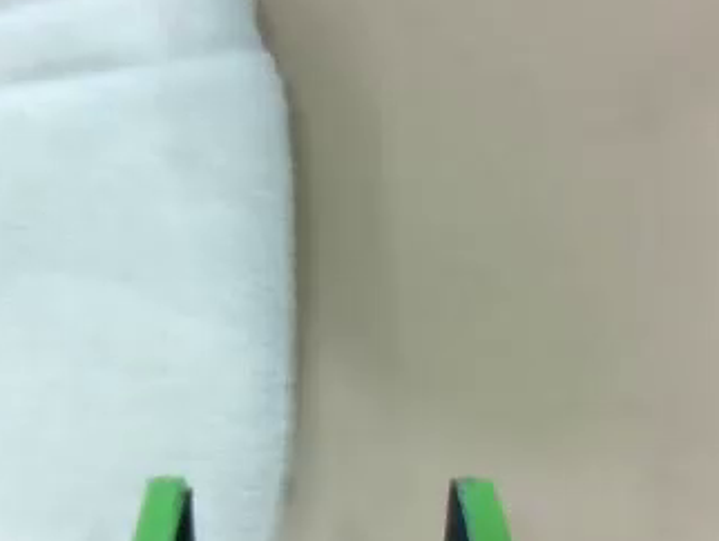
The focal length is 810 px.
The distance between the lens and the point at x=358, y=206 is 9.6 in.
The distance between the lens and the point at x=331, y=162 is 9.5 in.
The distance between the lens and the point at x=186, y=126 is 9.3 in.
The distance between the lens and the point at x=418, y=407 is 10.2 in.
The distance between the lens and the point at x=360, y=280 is 9.8 in.
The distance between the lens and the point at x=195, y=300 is 9.8 in.
